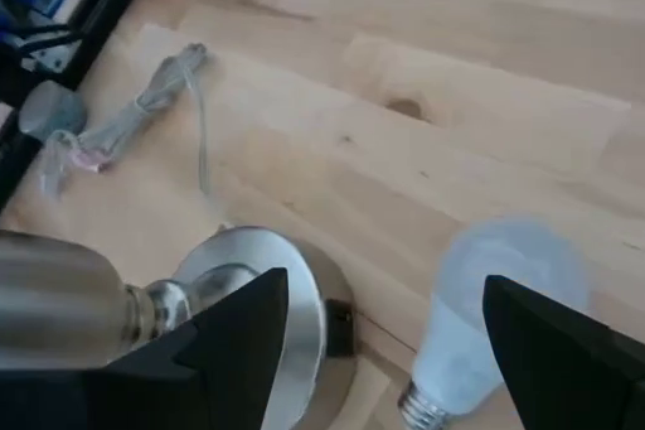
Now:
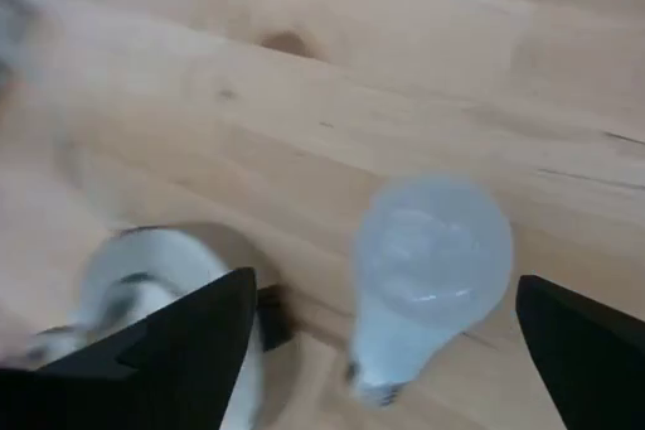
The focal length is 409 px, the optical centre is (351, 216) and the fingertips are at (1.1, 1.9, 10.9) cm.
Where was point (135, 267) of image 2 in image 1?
[232, 258]
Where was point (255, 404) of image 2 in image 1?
[300, 416]
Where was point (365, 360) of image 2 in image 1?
[424, 382]
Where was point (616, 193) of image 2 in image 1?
out of view
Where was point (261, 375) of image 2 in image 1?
[314, 386]
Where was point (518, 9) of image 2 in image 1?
[616, 107]
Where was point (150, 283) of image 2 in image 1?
[243, 269]
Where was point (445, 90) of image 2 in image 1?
[539, 162]
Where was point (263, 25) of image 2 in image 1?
[390, 92]
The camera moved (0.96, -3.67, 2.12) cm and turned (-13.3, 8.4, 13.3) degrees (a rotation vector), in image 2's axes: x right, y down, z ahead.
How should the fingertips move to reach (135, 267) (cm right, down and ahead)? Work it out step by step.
Match in image 1: (232, 258)
Lens distortion: small
Corrected for the turn = (232, 258) rotated by (13.3, -8.4, -13.3) degrees = (167, 198)
Disparity in y = 198 - 267 = -69 px
Pixels from centre = 198 - 216 = -18 px
Depth = (focal length * move down - pixels from centre * move ahead) / disparity = (409 * (-3.67) - (-18) * 2.12) / (-69) = (-1501.03 - (-38.16)) / (-69) = -1462.87 / (-69) = 21.2 cm
Right of the camera = (x - centre x) * depth / focal length = (135 - 351) * 21.2 / 409 = -11.2 cm
Down from the camera = (y - centre y) * depth / focal length = (267 - 216) * 21.2 / 409 = 2.6 cm
From the fingertips = (right, down, depth) - fingertips = (-11.2, 2.6, 21.2) - (1.1, 1.9, 10.9) = (-12.3, 0.7, 10.3) cm
Is that point where the fingertips would close? no
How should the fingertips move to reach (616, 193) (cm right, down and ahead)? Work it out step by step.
Match in image 1: out of view, so can't triangulate
Depth ≈ 16.0 cm
Right of the camera = (x - centre x) * depth / focal length = (616 - 351) * 16.0 / 409 = 10.4 cm
Down from the camera = (y - centre y) * depth / focal length = (193 - 216) * 16.0 / 409 = -0.9 cm
From the fingertips = (right, down, depth) - fingertips = (10.4, -0.9, 16.0) - (1.1, 1.9, 10.9) = (9.3, -2.8, 5.1) cm
Is that point where the fingertips would close? no
